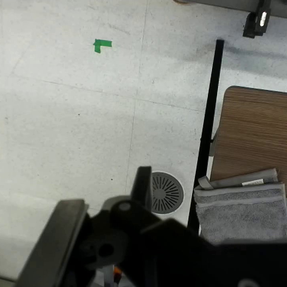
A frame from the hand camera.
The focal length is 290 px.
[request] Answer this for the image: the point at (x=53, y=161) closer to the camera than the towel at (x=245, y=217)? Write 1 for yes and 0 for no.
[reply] 0
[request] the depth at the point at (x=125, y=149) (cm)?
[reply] about 142.6 centimetres
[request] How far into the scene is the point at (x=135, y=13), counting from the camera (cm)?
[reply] about 119.9 centimetres
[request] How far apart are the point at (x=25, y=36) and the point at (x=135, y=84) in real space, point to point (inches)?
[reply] about 20.2 inches
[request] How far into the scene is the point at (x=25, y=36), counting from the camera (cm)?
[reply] about 134.8 centimetres
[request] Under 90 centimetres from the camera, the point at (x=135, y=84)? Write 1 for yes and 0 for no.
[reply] 0
